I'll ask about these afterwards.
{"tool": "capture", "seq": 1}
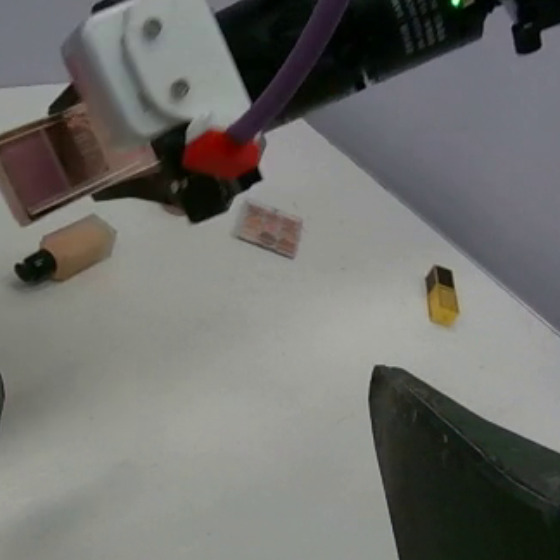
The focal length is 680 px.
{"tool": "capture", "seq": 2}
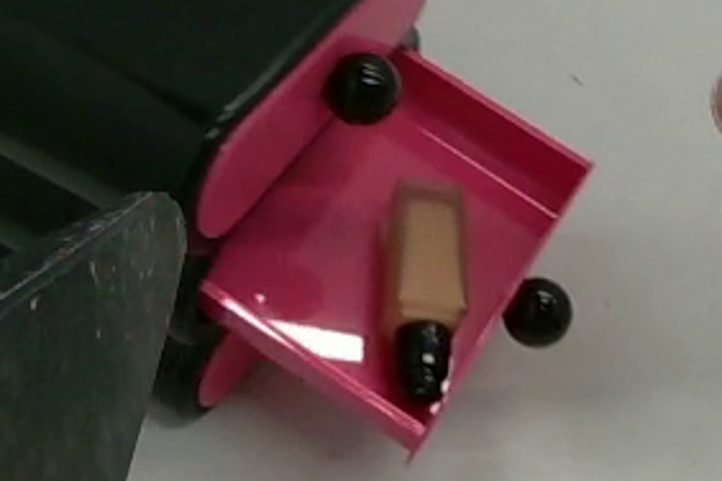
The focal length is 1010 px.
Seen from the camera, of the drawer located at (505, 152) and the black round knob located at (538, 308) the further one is the drawer.
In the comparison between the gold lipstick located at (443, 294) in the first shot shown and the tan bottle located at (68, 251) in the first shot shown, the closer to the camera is the tan bottle.
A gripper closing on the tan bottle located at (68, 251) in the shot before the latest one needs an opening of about 4.1 cm.
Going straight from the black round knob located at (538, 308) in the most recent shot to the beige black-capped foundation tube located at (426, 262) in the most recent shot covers 5.1 cm.
